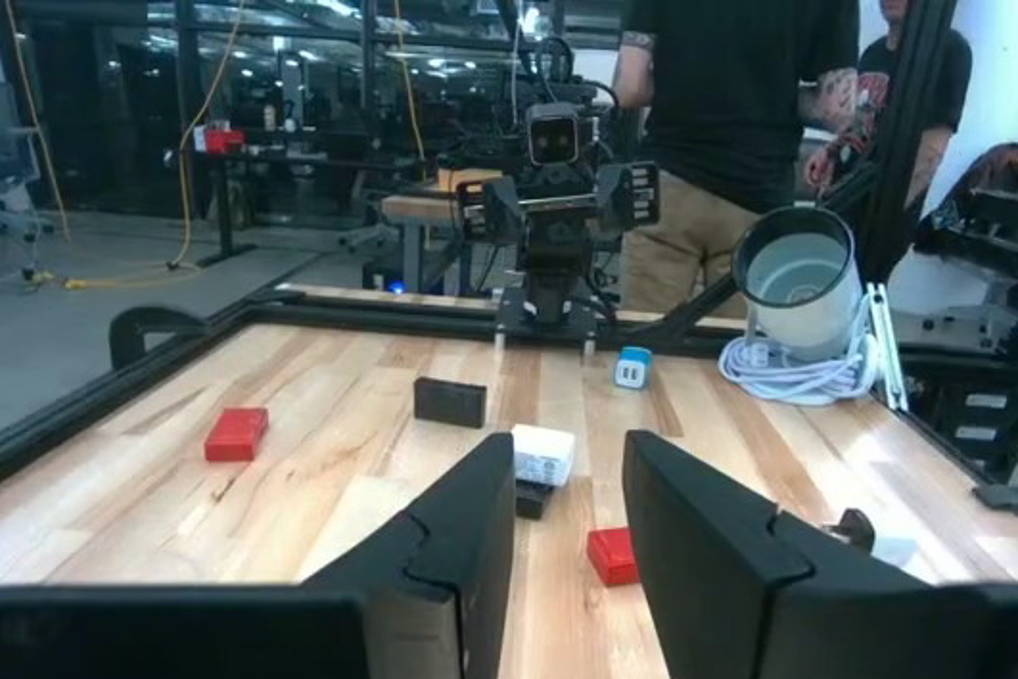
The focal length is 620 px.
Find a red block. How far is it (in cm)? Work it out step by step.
Pixel: (232, 442)
Edges: (209, 435), (261, 435)
Size in pixels = 261 − 209 = 52 px
True size ≈ 3.7 cm
Depth = focal length × true size / size in pixels = 620 × 3.7 / 52 = 44.1 cm
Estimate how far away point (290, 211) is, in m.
4.932
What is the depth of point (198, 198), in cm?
465.6
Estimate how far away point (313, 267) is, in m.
4.165
